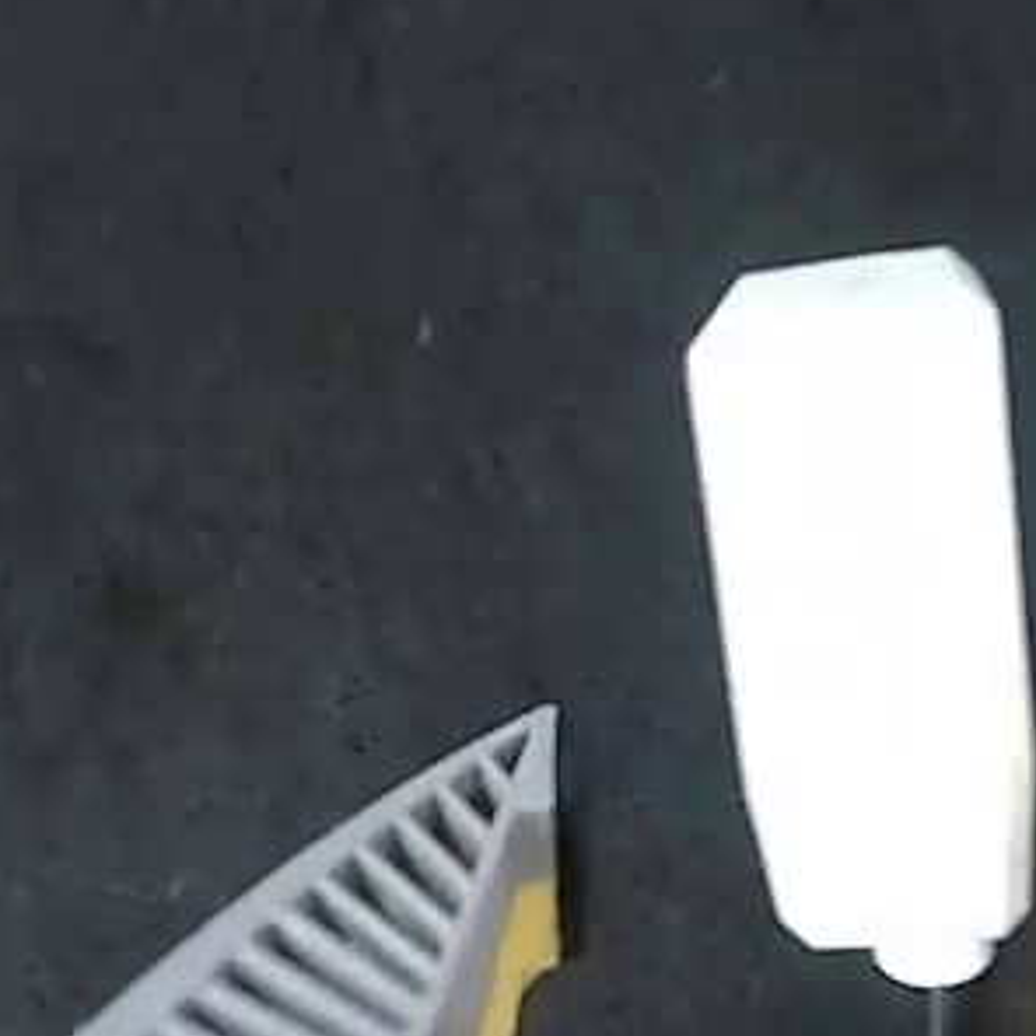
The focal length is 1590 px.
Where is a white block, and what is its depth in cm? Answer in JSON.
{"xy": [848, 383], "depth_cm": 10.7}
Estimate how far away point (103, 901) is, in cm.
15.6
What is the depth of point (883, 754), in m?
0.117
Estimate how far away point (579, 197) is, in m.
0.138
